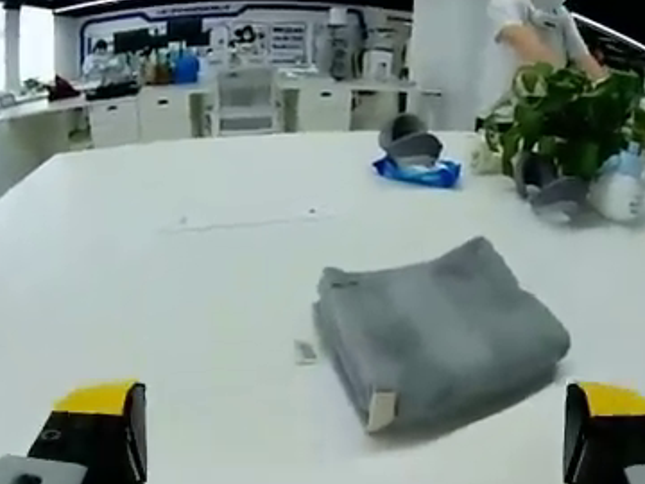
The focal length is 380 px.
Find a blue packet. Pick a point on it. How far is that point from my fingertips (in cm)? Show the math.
Where the fingertips would meet: at (363, 362), depth ~ 12.4 cm
Blue packet: at (441, 174), depth ~ 73.6 cm
Forward = object depth - fingertip depth = 73.6 - 12.4 = 61.2 cm
Right of the fingertips ~ 14.1 cm
Down from the fingertips ~ -13.2 cm
Straight-line distance = sqrt(forward**2 + right**2 + down**2) = sqrt(61.2**2 + 14.1**2 + (-13.2)**2) = 64.2 cm
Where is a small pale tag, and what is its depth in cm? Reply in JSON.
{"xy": [380, 407], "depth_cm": 23.0}
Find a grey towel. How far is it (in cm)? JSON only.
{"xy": [438, 339], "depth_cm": 28.9}
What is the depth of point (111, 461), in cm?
5.7
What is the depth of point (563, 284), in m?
0.434
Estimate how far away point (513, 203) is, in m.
0.692
